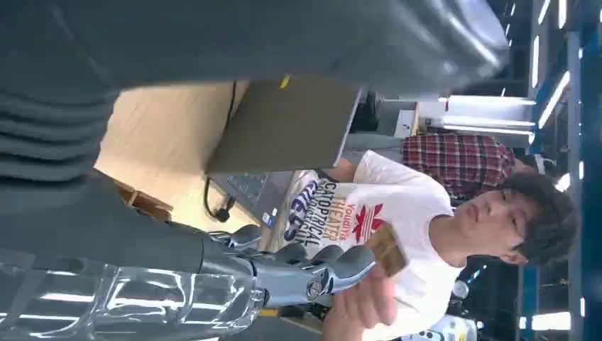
From where the picture was taken, point (414, 240) is about 0.815 m away.
Measured from the camera, point (303, 214) is 0.958 m away.
In this photo, of point (241, 208) and point (386, 190), the one closer to the camera is point (241, 208).
Along the optical axis, point (416, 222) is offset behind point (266, 188) by 0.222 m.
From where the picture was taken, point (309, 217) is about 0.950 m away.
The Euclidean distance from point (416, 222) to point (266, 188) measures 0.455 m.
